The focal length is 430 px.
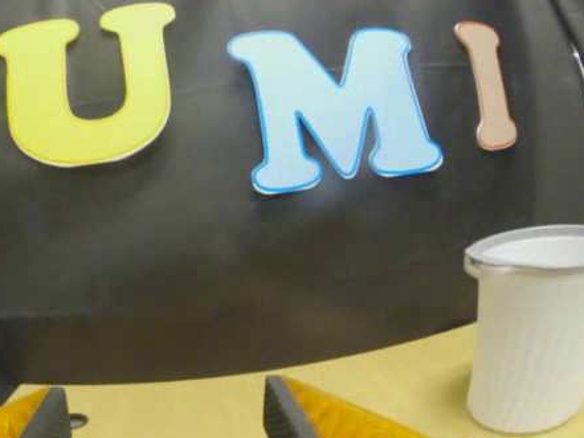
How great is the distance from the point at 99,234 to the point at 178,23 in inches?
17.92

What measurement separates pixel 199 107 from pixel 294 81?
0.179m

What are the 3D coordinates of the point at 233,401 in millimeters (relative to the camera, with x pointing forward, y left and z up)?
(618, 73, -334)

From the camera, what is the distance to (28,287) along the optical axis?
1.938ft

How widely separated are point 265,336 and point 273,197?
0.281 metres

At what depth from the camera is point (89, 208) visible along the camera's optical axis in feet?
2.030

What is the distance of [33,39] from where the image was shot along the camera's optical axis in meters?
0.573

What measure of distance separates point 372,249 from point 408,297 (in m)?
0.148

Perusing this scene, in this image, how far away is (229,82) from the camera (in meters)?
0.687

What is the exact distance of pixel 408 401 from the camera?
0.597 metres

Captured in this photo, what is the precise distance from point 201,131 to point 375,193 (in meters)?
0.341

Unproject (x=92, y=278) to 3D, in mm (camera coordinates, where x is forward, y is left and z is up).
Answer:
(626, 322, -117)

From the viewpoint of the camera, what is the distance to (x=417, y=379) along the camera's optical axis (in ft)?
2.191

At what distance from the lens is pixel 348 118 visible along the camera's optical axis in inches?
29.24

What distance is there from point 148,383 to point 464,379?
0.558m

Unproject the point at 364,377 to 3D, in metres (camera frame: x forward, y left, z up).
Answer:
(0.695, -0.147, -0.313)

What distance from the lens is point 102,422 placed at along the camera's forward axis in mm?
518

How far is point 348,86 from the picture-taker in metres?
0.742

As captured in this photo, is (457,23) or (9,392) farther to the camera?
(457,23)

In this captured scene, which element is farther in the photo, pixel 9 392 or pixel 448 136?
pixel 448 136
